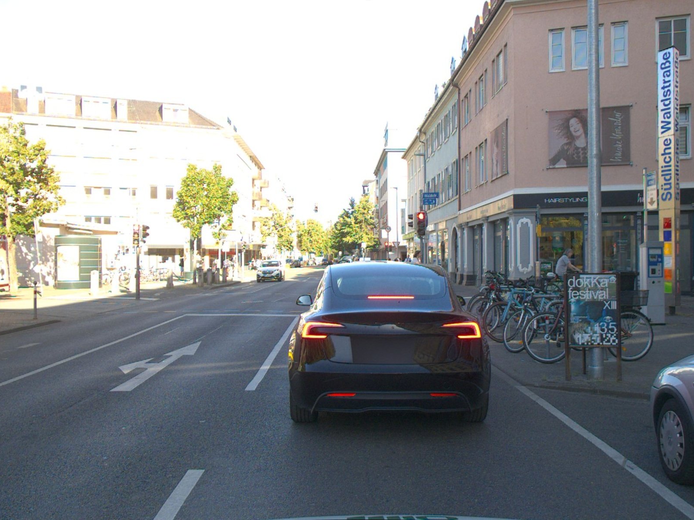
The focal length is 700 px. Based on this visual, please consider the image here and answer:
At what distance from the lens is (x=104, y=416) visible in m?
6.91

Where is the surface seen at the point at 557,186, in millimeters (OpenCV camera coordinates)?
(8062, -2682, 26568)

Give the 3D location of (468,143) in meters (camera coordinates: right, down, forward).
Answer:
(6.45, -5.88, 36.90)

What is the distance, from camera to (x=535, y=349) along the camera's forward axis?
36.7ft

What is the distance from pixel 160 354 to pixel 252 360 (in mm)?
1691

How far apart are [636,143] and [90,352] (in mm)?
21282

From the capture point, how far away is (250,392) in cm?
792

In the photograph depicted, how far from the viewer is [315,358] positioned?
5.93 meters

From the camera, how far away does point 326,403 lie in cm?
572

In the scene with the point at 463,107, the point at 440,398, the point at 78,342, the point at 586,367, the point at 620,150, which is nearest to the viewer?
the point at 440,398

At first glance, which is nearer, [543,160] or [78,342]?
[78,342]

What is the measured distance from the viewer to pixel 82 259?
36709 millimetres

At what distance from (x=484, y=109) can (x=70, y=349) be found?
2475cm

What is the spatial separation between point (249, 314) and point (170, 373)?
933 cm

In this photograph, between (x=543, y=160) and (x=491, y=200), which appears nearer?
(x=543, y=160)

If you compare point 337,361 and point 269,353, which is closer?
point 337,361

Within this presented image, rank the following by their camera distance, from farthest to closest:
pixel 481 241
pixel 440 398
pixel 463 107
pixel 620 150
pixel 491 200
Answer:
pixel 463 107, pixel 481 241, pixel 491 200, pixel 620 150, pixel 440 398

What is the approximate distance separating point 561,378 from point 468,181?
30.3 m

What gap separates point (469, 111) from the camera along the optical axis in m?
36.7

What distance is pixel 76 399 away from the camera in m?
7.74

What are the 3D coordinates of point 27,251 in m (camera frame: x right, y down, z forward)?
(-18.40, -0.46, 40.79)

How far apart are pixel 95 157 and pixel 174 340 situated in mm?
71684

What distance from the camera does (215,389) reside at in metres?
8.16
